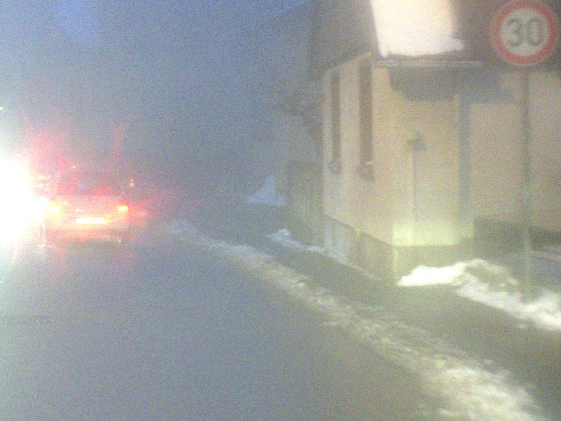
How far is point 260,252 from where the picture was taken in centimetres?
2336

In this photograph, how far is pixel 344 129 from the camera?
2276 cm

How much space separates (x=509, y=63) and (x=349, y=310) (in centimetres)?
298

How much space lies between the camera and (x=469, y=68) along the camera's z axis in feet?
43.3

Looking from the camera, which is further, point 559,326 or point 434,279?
point 434,279

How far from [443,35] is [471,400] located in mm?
8040

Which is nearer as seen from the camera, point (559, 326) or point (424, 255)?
point (559, 326)

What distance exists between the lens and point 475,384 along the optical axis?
941cm

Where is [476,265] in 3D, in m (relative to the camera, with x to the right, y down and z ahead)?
(2.14, 0.60, 16.23)

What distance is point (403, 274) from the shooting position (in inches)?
650

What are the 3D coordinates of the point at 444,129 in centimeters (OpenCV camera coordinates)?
(182, -89, 1645)

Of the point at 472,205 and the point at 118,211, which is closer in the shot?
the point at 472,205

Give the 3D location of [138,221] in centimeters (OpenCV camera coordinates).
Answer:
(-257, 20, 2688)

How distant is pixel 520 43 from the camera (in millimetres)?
13107

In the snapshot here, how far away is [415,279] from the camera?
1642 cm

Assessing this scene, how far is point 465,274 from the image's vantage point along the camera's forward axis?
642 inches

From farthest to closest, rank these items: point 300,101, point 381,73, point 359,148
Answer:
point 300,101
point 359,148
point 381,73

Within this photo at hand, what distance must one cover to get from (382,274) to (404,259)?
1.53m

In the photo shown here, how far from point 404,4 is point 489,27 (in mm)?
3620

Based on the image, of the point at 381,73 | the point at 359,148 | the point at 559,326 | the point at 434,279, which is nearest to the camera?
the point at 559,326

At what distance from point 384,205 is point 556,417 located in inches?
378

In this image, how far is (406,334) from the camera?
39.5ft

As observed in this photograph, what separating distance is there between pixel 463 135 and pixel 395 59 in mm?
1202
